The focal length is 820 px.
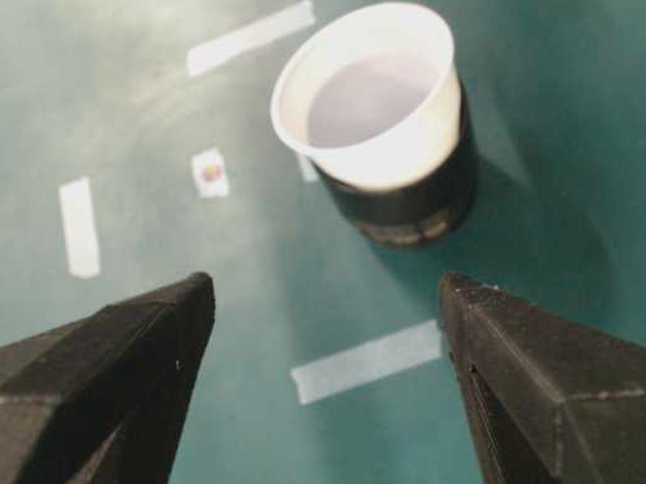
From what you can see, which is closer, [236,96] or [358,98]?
[358,98]

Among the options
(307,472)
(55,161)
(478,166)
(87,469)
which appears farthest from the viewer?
(55,161)

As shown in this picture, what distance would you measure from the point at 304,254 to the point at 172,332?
0.279 m

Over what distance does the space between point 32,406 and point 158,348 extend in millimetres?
35

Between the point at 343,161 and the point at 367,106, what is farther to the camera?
the point at 367,106

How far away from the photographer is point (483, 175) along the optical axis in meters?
0.399

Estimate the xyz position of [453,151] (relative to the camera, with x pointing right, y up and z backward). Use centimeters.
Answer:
(5.4, 3.8, -34.3)

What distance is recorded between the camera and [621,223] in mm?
369

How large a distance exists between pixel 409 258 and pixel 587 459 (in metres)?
0.311

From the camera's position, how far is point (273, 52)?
1.534 ft

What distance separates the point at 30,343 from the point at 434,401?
270mm

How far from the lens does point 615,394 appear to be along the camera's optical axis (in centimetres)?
8.9

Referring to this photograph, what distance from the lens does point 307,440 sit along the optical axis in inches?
14.48

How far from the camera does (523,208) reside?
0.385 m

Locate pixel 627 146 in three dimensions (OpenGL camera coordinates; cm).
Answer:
(14.3, 4.5, -38.3)

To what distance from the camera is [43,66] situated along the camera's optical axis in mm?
516

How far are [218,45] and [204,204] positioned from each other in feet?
0.341

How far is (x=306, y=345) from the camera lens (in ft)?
1.270

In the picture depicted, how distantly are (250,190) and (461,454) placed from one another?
17.6cm

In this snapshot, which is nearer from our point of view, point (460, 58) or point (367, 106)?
point (367, 106)

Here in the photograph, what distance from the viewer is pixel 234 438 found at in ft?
1.240

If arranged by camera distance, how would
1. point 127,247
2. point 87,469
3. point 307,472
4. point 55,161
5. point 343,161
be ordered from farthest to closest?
point 55,161 > point 127,247 > point 307,472 > point 343,161 > point 87,469

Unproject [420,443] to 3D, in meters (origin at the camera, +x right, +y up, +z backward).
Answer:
(0.042, -0.088, -0.353)
